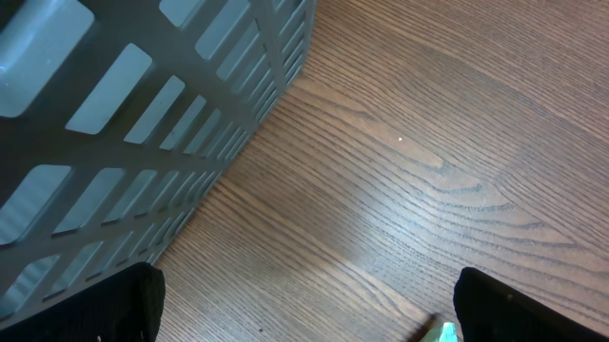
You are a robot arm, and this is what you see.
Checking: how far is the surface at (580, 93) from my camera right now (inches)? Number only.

10.8

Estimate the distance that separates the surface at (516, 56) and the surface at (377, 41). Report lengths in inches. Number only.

5.0

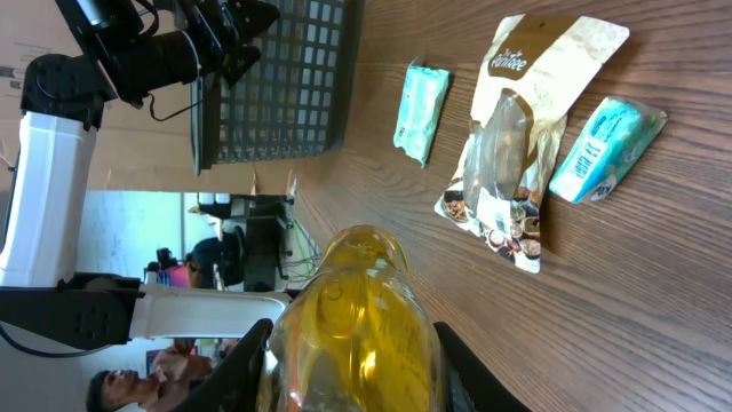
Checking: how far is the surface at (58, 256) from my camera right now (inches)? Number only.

15.6

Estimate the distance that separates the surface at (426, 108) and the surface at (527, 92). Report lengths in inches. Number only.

7.4

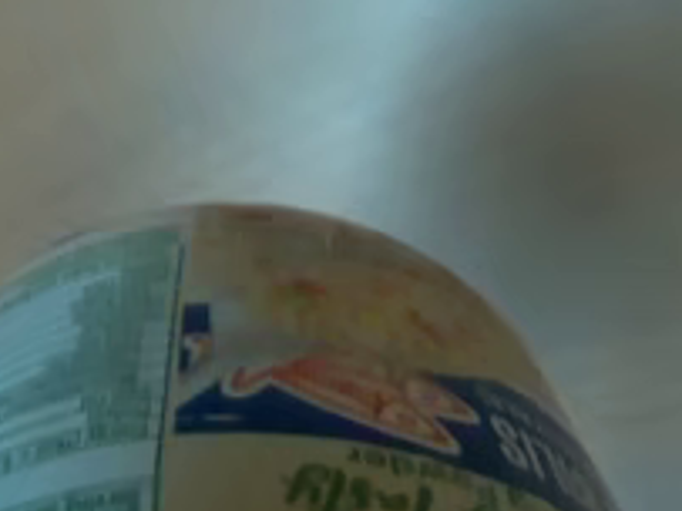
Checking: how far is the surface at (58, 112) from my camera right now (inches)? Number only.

13.5

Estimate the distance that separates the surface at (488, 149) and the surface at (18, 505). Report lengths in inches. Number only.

10.5

